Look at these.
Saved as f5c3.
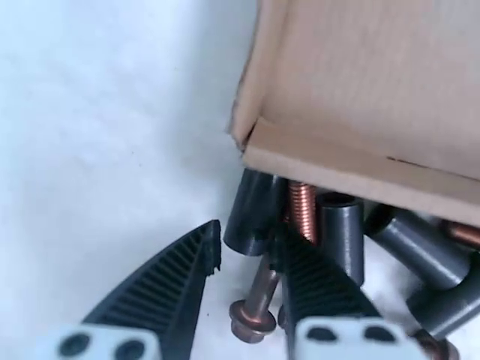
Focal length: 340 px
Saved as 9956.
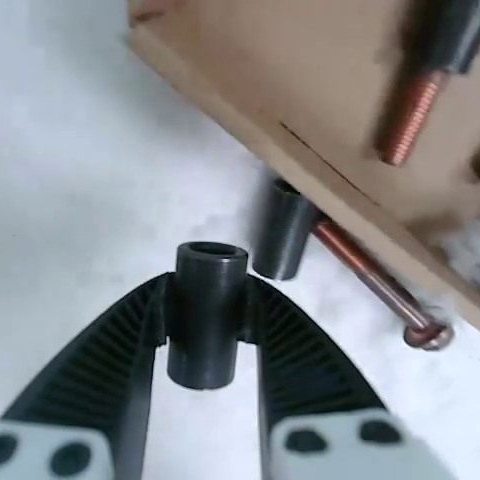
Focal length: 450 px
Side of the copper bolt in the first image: right.
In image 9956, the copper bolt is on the right.
